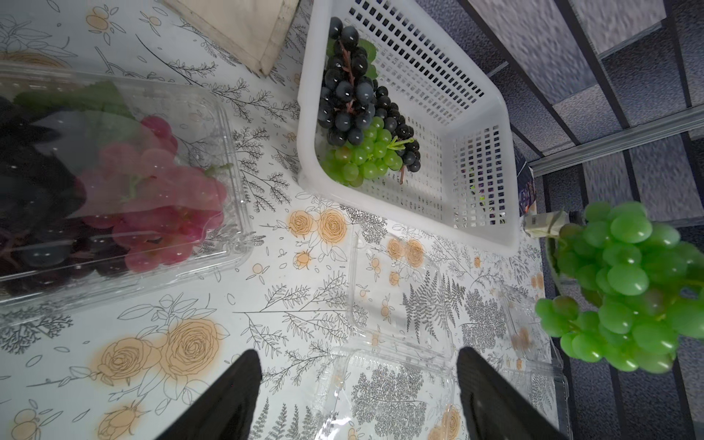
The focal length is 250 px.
remaining stroke from the jaw tips to the lid at x=397, y=310: 0.187 m
the container at x=123, y=214 offset from fingertips: 0.134 m left; 0.026 m up; 0.066 m forward
tool tip to the white perforated plastic basket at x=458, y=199 along axis: 0.332 m
the lid at x=397, y=310 L-R distance from jaws: 0.057 m right
